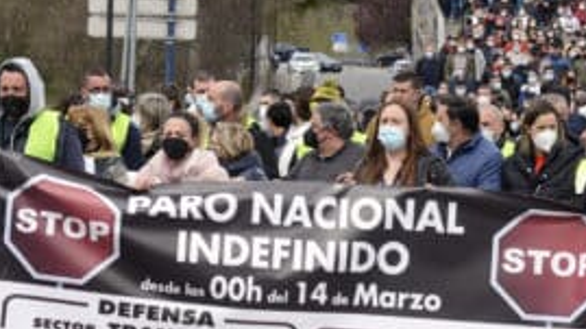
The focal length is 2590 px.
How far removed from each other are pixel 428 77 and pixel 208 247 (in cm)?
3527

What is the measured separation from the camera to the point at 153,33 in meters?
40.2

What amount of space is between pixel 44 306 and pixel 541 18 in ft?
204

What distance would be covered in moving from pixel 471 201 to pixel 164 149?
5.60 feet

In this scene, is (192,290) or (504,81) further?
(504,81)

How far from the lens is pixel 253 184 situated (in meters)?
13.7

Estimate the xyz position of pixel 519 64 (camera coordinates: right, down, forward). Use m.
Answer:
(4.87, -2.16, 55.98)

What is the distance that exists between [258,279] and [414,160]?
105cm

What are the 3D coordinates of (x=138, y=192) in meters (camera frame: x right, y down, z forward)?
(-0.82, 0.15, 13.71)

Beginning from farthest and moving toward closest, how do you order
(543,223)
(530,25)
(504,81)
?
(530,25) > (504,81) > (543,223)

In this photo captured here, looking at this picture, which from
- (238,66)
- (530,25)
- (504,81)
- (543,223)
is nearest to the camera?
(543,223)

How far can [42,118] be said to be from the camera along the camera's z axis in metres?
14.2

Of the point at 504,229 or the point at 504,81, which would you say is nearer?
the point at 504,229

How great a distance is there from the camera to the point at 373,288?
1351 cm

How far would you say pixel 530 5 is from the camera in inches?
2994

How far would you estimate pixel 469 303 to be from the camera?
44.0 ft

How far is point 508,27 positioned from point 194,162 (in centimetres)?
5678

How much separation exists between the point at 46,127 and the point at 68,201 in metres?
0.58

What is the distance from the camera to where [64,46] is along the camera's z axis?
56.6 m

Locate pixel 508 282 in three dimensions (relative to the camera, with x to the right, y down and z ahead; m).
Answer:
(1.11, 0.61, 13.41)

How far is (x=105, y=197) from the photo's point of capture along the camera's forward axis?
13747 mm

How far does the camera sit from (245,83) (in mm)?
61333

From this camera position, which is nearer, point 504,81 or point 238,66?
point 504,81
